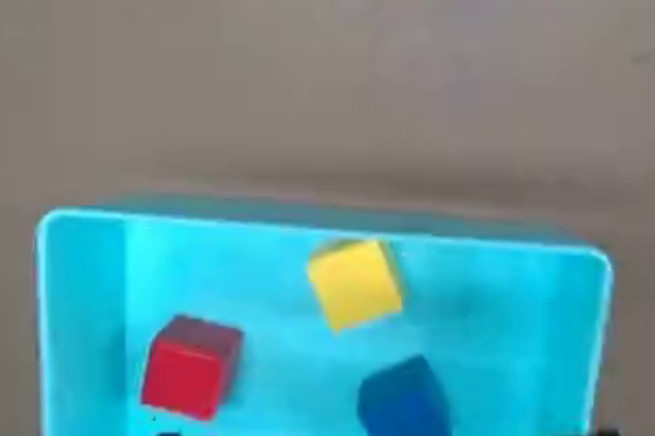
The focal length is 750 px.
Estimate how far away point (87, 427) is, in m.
0.476
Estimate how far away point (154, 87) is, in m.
0.491
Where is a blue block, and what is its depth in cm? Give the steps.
Position in the image: (404, 408)
Opposite edges: (365, 427), (442, 396)
Apparent span = sqrt((442 - 365)**2 + (427 - 396)**2) = 83 px
Physical span ~ 5.4 cm
Depth = focal length * physical span / apparent span = 750 * 5.4 / 83 = 48.8 cm
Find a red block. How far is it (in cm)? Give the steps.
Position in the image: (194, 354)
Opposite edges: (178, 411), (203, 320)
Apparent span = sqrt((203 - 178)**2 + (411 - 320)**2) = 94 px
Physical span ~ 6.1 cm
Depth = focal length * physical span / apparent span = 750 * 6.1 / 94 = 48.7 cm
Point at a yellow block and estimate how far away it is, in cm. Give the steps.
Position in the image: (352, 277)
Opposite edges: (317, 295), (392, 270)
Apparent span = sqrt((392 - 317)**2 + (295 - 270)**2) = 79 px
Physical span ~ 5.0 cm
Depth = focal length * physical span / apparent span = 750 * 5.0 / 79 = 47.5 cm
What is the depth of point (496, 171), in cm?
50.8
